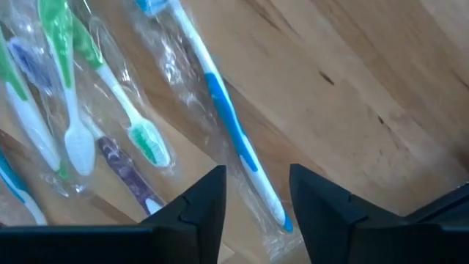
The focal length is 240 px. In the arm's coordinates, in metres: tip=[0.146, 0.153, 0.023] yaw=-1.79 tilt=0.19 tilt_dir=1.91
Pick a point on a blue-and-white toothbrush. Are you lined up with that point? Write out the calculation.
Blue-and-white toothbrush: at (238, 137)
Spot straight below the gripper: (267, 136)
Gap right in the image ≈ -0.017 m
Gap up in the image ≈ 0.000 m
Image right, in the arm's axes = (cos(yaw), sin(yaw)) = (cos(-1.79), sin(-1.79)) = (-0.217, -0.976)
Image up, in the arm's axes = (-sin(yaw), cos(yaw)) = (0.976, -0.217)
Move = gap right × image right + gap up × image up = -0.017 × (-0.217, -0.976) + 0.000 × (0.976, -0.217) = (0.004, 0.017) m
Target = tip + move = (0.146, 0.153) + (0.004, 0.017) = (0.150, 0.170) m
Length of the move = √(0.004² + 0.017²) = 0.017 m
Lined up (within 0.02 m)? 0.017 < 0.02, so yes
